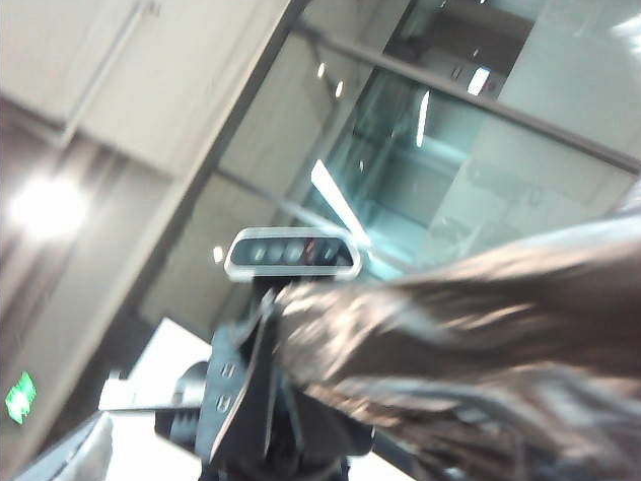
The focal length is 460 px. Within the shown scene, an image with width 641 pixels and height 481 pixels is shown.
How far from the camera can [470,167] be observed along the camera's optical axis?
273.9 cm

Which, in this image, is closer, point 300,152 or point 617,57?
point 617,57

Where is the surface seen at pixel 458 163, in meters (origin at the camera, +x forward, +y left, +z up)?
(2.849, -0.858, 0.474)

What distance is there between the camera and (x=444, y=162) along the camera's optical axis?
308.0 cm

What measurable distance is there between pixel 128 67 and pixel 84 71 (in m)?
0.195

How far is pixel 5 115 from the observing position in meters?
2.231

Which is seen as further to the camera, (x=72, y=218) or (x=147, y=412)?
(x=72, y=218)

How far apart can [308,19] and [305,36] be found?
0.128 m

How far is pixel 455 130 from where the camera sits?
294.8cm

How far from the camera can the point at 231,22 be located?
2576mm

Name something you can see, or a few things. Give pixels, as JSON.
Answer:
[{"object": "bag", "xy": [484, 323]}]

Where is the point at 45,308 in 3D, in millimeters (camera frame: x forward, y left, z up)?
(2903, 1710, -425)

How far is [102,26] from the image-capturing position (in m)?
2.044

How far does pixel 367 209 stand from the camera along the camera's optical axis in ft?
10.636

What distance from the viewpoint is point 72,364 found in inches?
110.60

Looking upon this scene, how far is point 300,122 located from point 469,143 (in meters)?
1.254

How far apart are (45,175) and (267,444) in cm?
313.4
